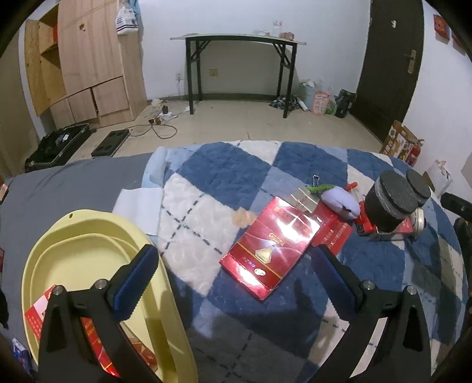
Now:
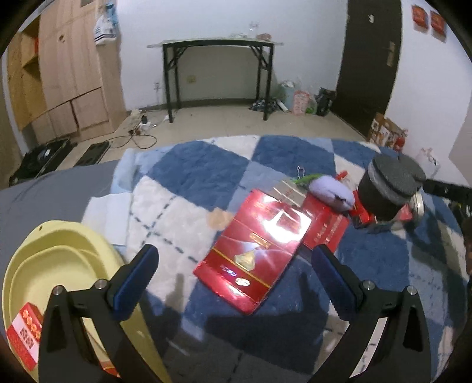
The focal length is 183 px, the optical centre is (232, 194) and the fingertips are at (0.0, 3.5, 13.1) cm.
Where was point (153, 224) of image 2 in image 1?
[183, 218]
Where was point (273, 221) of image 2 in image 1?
[289, 224]
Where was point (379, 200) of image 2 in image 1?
[382, 213]
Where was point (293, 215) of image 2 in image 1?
[305, 221]
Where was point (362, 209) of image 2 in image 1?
[366, 219]
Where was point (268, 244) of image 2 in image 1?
[283, 243]
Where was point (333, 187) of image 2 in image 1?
[341, 198]
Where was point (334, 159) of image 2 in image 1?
[347, 169]
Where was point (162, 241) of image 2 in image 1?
[191, 233]
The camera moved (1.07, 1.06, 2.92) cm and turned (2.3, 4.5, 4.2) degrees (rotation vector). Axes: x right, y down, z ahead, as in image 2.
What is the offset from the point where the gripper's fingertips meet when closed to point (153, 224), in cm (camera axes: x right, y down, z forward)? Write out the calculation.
In image 1: (183, 218)
Lens distortion: too large to triangulate
Depth by eye ≈ 17.9 cm
Right of the camera ≈ -8.4 cm
Down from the camera ≈ 3.3 cm
Offset = (right, down, depth) − fingertips = (-8.4, 3.3, 17.9) − (0.0, 3.5, 13.1) = (-8.4, -0.2, 4.8) cm
Between the fingers? no
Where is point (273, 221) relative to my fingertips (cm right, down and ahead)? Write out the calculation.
In image 1: (289, 224)
Lens distortion: small
With the camera's turn undone = (289, 224) rotated by (-2.3, -4.5, -4.2) degrees = (276, 227)
Disparity in y = 227 − 221 = 6 px, too small to triangulate
Depth by eye ≈ 13.8 cm
Right of the camera = (x − centre x) × depth ÷ focal length = (273 − 232) × 13.8 ÷ 183 = 3.1 cm
Down from the camera = (y − centre y) × depth ÷ focal length = (221 − 194) × 13.8 ÷ 183 = 2.0 cm
Offset = (right, down, depth) − fingertips = (3.1, 2.0, 13.8) − (0.0, 3.5, 13.1) = (3.1, -1.5, 0.7) cm
Between the fingers? maybe
